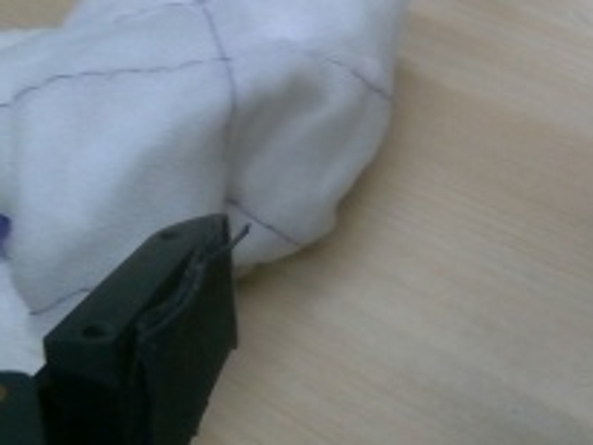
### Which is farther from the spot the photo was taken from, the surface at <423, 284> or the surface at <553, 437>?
surface at <423, 284>

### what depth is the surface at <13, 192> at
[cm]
13.6

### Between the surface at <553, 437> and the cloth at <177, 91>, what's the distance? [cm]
10.7

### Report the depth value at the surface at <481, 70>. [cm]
18.5

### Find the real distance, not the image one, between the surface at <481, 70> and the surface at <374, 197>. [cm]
5.6

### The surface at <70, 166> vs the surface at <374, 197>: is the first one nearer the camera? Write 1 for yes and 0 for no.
1

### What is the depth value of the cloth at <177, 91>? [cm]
13.3

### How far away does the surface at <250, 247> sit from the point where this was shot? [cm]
15.0

